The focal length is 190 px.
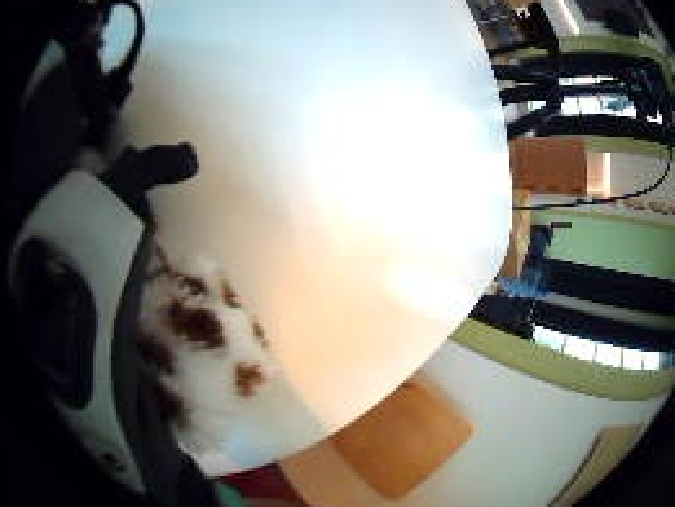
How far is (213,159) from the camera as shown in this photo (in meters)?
0.052

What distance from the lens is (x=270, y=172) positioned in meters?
0.062

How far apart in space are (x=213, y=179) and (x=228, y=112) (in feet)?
0.076

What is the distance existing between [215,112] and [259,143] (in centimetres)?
1.9

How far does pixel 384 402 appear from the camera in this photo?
65.8 centimetres

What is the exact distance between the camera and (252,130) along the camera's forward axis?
55 mm

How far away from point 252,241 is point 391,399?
2.898ft

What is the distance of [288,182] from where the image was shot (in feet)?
0.216

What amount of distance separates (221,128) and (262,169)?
0.79 inches

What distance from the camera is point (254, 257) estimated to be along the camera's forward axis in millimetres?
67

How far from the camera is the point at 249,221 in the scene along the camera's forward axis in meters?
0.063

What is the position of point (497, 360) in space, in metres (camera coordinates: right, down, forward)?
(0.818, 0.575, 0.732)

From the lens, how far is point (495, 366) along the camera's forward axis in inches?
27.53

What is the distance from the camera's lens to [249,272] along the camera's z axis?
0.068 m

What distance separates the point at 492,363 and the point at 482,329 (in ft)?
0.991

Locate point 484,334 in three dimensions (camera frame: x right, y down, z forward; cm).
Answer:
(88.2, 50.9, 93.8)

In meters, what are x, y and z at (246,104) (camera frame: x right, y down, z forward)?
(-0.031, -0.049, 0.051)
